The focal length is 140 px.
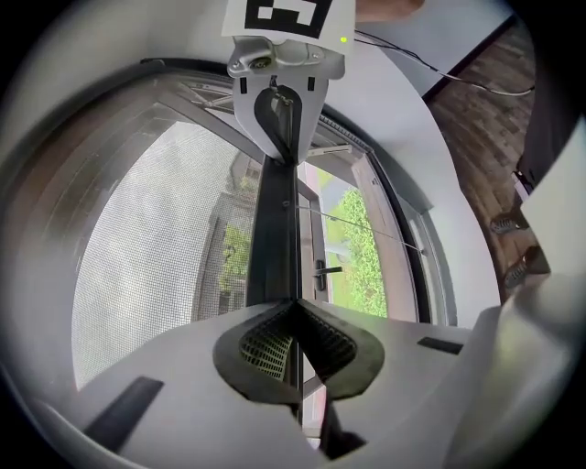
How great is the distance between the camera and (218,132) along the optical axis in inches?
14.15

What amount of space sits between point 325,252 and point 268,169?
0.457 m

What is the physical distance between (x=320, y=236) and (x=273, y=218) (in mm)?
463

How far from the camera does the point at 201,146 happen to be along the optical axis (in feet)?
1.059

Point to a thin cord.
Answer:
(363, 227)

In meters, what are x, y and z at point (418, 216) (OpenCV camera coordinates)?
(0.968, -0.134, 0.852)

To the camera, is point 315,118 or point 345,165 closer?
point 315,118

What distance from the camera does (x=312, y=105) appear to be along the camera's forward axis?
0.105 metres

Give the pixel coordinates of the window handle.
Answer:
[322,270]

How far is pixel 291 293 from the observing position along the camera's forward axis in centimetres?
11.0

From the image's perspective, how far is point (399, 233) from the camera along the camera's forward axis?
12.05 inches

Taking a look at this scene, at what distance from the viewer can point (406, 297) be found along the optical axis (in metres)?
0.262

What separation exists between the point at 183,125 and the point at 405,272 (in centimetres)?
74.1

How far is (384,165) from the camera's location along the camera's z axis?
1.712 ft

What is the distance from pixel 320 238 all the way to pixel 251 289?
1.596 ft

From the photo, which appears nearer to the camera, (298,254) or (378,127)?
(298,254)

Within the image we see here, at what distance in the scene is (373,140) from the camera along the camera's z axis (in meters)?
0.428

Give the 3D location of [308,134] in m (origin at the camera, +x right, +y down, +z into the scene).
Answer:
(0.015, -0.105, 0.126)

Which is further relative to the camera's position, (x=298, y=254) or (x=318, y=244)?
(x=318, y=244)
